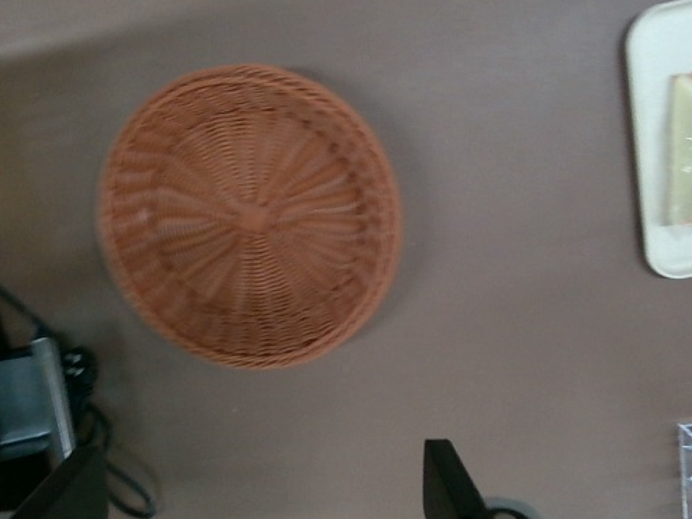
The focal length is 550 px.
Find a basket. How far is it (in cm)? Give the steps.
Position in the image: (249, 206)
Edge pixels: (121, 135), (381, 297)
Apparent size = sqrt((381 - 121)**2 + (297 - 135)**2) = 306 px
Physical size ~ 28.8 cm
Depth = focal length * physical size / apparent size = 550 * 28.8 / 306 = 51.8 cm
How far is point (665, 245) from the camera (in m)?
0.550
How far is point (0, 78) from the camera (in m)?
0.552
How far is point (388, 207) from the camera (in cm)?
50.5
